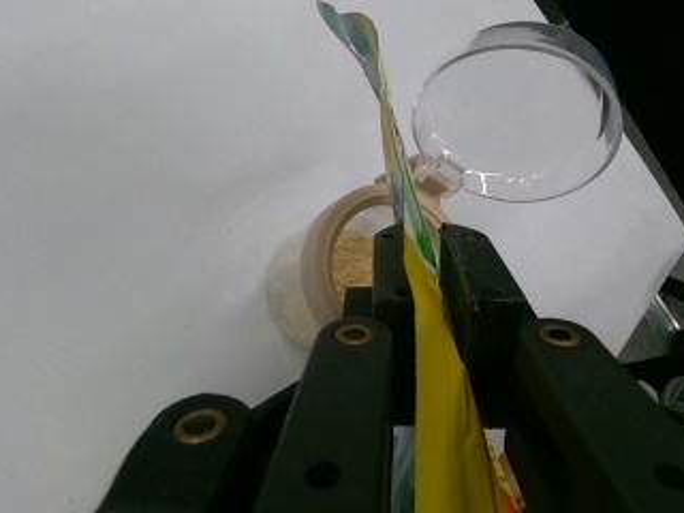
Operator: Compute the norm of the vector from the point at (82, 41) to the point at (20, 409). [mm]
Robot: 194 millimeters.
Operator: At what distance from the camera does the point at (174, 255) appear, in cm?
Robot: 26.5 centimeters.
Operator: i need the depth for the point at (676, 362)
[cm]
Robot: 41.5 centimeters.
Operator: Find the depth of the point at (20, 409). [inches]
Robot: 9.1 inches.
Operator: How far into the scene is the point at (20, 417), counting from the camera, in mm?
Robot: 230 millimeters.
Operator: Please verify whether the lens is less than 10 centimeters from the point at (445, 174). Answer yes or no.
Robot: No.
